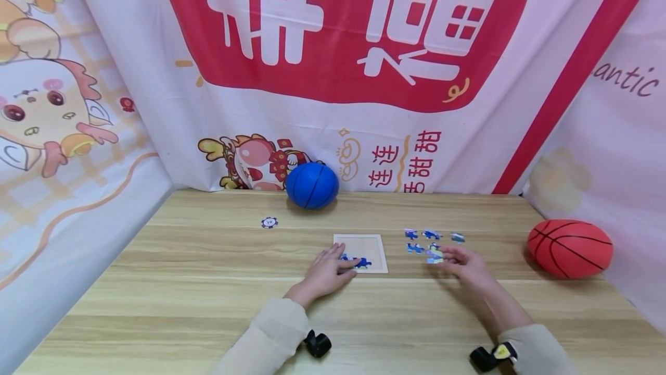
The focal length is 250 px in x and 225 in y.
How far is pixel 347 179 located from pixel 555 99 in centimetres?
52.9

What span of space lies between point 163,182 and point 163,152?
9.9cm

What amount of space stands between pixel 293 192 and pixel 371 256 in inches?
9.56

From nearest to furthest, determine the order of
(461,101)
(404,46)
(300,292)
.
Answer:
1. (300,292)
2. (404,46)
3. (461,101)

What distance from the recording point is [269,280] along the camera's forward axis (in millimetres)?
482

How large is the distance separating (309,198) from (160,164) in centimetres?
41.6

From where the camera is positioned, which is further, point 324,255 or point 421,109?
point 421,109

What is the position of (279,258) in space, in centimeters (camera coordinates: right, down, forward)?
(-12.4, 16.8, 52.9)

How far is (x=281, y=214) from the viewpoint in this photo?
642mm

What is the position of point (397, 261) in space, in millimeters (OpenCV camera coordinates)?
(126, 176, 534)

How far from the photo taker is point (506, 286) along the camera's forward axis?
0.495m

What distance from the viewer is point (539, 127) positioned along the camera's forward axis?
0.619 m

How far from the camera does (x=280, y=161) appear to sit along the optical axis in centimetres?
68.2

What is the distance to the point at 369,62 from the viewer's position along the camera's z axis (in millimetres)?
524

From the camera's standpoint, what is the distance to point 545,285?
497 mm

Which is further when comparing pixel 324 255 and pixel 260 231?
pixel 260 231

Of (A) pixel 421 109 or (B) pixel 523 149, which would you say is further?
(B) pixel 523 149

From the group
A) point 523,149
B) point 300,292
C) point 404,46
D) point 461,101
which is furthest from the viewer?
point 523,149

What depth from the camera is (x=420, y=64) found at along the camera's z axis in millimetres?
527

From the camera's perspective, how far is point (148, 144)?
626mm

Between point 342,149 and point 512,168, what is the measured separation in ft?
1.562

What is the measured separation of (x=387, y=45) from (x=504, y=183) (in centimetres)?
53.7

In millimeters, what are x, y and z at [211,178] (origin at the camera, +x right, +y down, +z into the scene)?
(-353, -26, 697)
